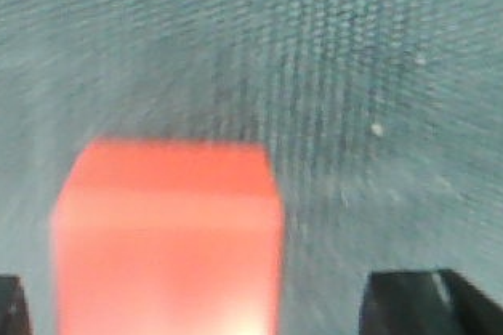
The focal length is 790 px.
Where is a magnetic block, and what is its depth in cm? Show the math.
Position in the image: (167, 279)
Opposite edges: (54, 278), (279, 283)
Size in the image = √((279 − 54)² + (283 − 278)²) = 225 px
Actual size ≈ 3.6 cm
Depth = focal length × actual size / size in the image = 790 × 3.6 / 225 = 12.6 cm
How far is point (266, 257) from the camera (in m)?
0.13
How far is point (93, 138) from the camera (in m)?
0.16
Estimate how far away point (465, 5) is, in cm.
15.0
